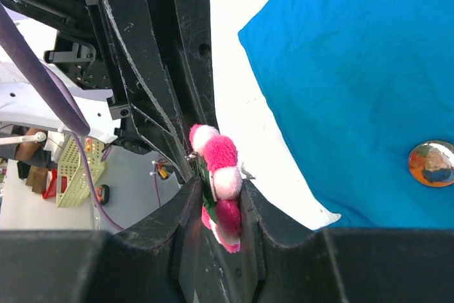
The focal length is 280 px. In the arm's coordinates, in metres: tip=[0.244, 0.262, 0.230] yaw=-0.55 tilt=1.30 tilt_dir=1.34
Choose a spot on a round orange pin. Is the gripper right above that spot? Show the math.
Round orange pin: at (436, 158)
Where the gripper would land: (377, 206)
Offset right in the image ~ 0.060 m
Offset up in the image ~ 0.039 m
Image right, in the arm's axes = (cos(yaw), sin(yaw)) = (cos(-0.55), sin(-0.55)) = (0.853, -0.523)
Image up, in the arm's axes = (-sin(yaw), cos(yaw)) = (0.523, 0.853)
Move = offset right * image right + offset up * image up = 0.060 * (0.853, -0.523) + 0.039 * (0.523, 0.853) = (0.072, 0.002) m
New position = tip + move = (0.244, 0.262) + (0.072, 0.002) = (0.316, 0.264) m
Distance to move = sqrt(0.072**2 + 0.002**2) = 0.072 m
Lined up (within 0.02 m)? 0.072 >= 0.02, so no
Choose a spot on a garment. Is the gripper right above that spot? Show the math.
Garment: at (376, 65)
Where the gripper would land: (377, 206)
Offset right in the image ~ 0.022 m
Offset up in the image ~ 0.157 m
Image right, in the arm's axes = (cos(yaw), sin(yaw)) = (cos(-0.55), sin(-0.55)) = (0.853, -0.523)
Image up, in the arm's axes = (-sin(yaw), cos(yaw)) = (0.523, 0.853)
Move = offset right * image right + offset up * image up = 0.022 * (0.853, -0.523) + 0.157 * (0.523, 0.853) = (0.101, 0.122) m
New position = tip + move = (0.244, 0.262) + (0.101, 0.122) = (0.345, 0.384) m
Distance to move = sqrt(0.101**2 + 0.122**2) = 0.158 m
Lined up (within 0.02 m)? 0.158 >= 0.02, so no
